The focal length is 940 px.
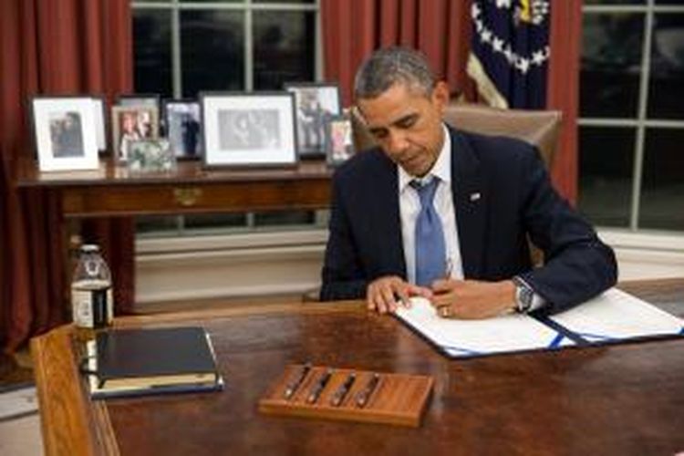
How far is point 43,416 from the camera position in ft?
4.55

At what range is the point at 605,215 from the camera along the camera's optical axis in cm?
445

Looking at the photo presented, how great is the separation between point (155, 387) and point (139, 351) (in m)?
0.14

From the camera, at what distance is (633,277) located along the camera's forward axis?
4199 millimetres

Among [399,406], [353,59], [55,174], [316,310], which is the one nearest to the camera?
[399,406]

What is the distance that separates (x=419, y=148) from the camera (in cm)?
206

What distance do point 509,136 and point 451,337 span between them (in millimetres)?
1046

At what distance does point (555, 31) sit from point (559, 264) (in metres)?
2.14

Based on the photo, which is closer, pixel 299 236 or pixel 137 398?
pixel 137 398

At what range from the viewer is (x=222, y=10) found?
13.2 ft

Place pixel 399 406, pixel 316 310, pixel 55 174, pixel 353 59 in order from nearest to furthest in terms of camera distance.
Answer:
pixel 399 406 → pixel 316 310 → pixel 55 174 → pixel 353 59

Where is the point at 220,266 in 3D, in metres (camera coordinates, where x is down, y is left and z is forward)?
(0.17, 0.53, 4.12)

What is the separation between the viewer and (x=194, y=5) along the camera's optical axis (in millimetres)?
3965

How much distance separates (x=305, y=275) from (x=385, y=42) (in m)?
1.09

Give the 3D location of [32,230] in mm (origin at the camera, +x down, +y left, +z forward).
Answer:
(9, 1200, 3646)

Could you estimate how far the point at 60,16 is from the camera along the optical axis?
11.5ft

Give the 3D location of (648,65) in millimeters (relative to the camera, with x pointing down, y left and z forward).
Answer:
(-722, -1362, 4176)

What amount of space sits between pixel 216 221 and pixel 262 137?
82cm

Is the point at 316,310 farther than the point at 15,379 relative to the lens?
No

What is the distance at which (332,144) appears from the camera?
354 cm

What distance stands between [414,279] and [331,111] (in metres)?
1.58

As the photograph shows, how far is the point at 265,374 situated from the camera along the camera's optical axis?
1513 mm
